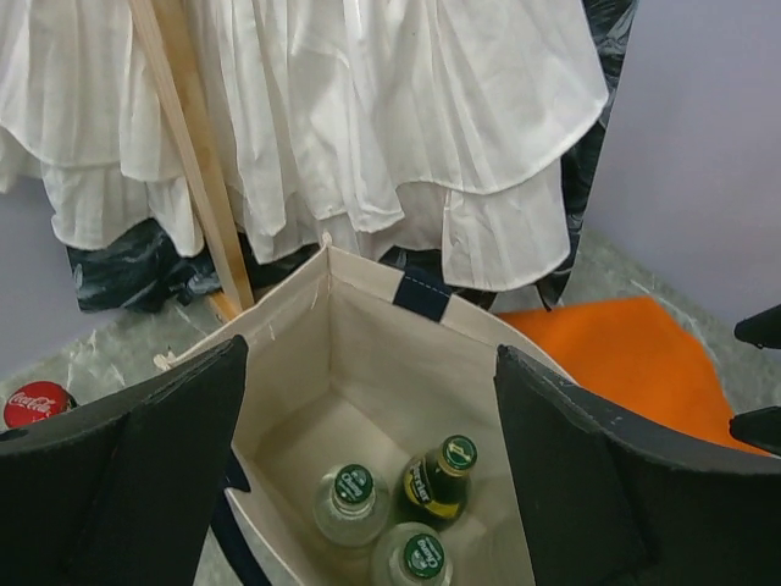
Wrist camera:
The horizontal direction the Chang bottle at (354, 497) must move in the image to reach the red Coca-Cola cap at (42, 399) is left.
If the red Coca-Cola cap at (42, 399) were picked up and set down at the Perrier, it would have traveled across the image to the right.
Distance to the camera of the Perrier, compared with the red Coca-Cola cap at (42, 399): farther.
toward the bag at (372, 365), the camera-relative depth direction for the red Coca-Cola cap at (42, 399): farther
Vertical direction of the red Coca-Cola cap at (42, 399) from the Chang bottle in the frame: up
Relative to the red Coca-Cola cap at (42, 399), the bag at (372, 365) is on the right in the image.
The way the bag at (372, 365) must go, vertically in the frame, to land at the Perrier is down.
